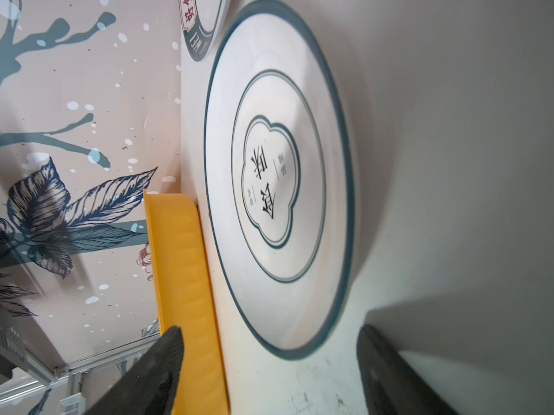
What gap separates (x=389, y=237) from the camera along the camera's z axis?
0.082 m

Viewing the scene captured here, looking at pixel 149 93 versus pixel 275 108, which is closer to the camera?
pixel 275 108

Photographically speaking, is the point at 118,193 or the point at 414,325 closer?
the point at 414,325

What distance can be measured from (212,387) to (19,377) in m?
0.893

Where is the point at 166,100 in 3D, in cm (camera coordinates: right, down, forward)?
(-19.3, -17.4, 39.8)

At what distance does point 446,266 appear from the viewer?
0.222 ft

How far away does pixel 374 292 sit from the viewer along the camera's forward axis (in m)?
0.090

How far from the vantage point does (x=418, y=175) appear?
0.071m

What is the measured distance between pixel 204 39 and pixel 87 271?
64.0cm

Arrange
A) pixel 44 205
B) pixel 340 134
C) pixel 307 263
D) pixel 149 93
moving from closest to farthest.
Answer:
pixel 340 134
pixel 307 263
pixel 149 93
pixel 44 205

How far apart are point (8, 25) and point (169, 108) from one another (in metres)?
0.194

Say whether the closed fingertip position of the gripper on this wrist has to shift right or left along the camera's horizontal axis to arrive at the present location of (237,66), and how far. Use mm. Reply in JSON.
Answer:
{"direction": "left", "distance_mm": 25}

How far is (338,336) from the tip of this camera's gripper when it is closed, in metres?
0.037

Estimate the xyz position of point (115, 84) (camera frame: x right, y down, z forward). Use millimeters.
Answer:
(-252, -179, 354)

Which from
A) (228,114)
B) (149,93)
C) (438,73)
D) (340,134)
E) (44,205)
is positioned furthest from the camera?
(44,205)

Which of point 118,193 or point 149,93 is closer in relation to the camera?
point 149,93

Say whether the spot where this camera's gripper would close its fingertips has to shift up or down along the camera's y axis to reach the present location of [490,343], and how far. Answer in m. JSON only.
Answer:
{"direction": "up", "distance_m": 0.017}

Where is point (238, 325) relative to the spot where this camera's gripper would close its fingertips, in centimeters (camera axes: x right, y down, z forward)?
(-3.7, 6.7, 15.1)

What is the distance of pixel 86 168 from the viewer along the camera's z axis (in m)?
0.419

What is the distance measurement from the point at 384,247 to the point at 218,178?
0.179 metres

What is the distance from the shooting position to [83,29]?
29.8 cm

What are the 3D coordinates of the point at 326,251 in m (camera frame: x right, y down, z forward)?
(0.023, 0.019, 0.111)

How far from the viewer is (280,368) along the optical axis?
0.559ft

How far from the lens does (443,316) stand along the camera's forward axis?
0.230 feet

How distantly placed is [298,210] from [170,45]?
0.366 meters

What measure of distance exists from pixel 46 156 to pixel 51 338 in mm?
616

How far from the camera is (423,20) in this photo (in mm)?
65
